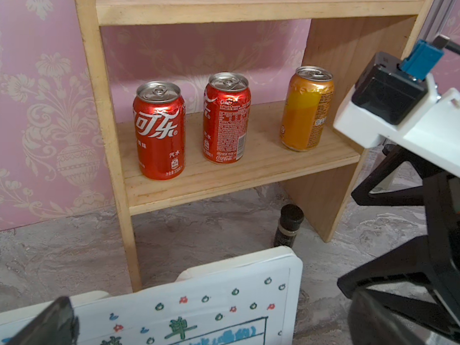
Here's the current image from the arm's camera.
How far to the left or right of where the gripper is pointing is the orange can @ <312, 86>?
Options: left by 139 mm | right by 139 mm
right by 139 mm
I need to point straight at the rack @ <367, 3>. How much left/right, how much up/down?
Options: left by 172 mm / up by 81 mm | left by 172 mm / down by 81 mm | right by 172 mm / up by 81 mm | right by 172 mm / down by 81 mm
right by 172 mm / up by 81 mm
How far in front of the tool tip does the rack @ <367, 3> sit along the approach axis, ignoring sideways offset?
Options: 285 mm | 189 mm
285 mm
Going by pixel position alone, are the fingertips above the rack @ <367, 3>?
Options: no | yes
no
